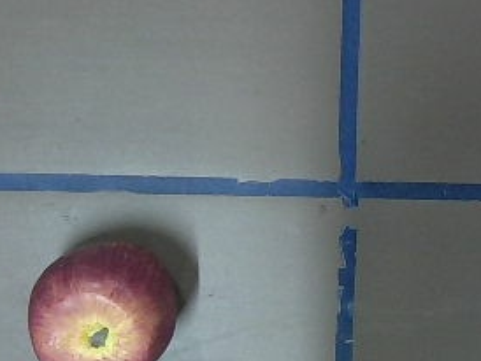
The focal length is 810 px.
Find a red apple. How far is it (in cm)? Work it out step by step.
Position in the image: (102, 316)
Edge pixels: (28, 315), (178, 315)
Apparent size = 178 − 28 = 150 px
Actual size ≈ 7.5 cm
Depth = focal length × actual size ÷ apparent size = 810 × 7.5 ÷ 150 = 40.5 cm
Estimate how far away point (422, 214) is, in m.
0.465
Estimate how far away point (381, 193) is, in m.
0.462
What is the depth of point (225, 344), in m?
0.479
